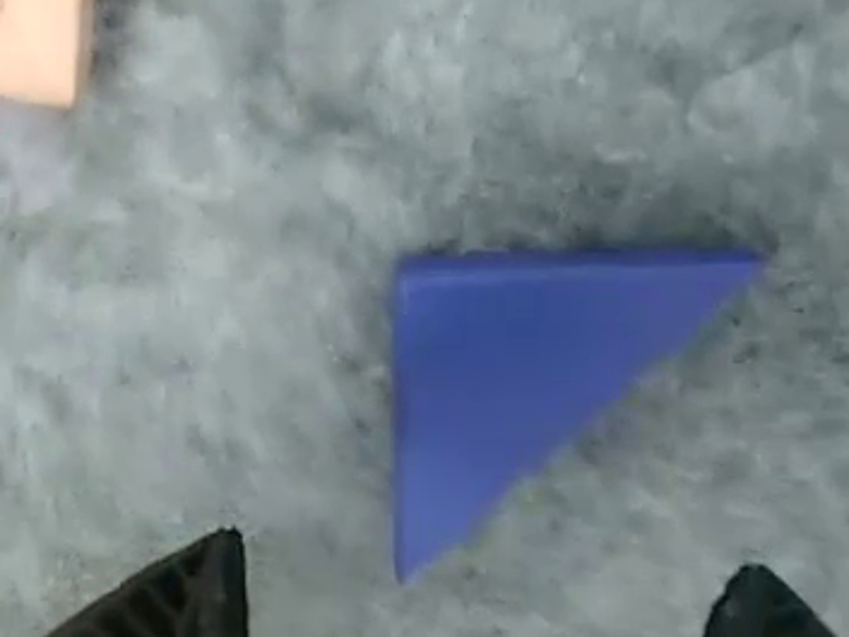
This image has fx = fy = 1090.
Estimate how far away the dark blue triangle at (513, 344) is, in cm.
15.3
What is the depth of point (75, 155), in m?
0.15
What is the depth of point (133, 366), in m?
0.16
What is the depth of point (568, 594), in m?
0.17
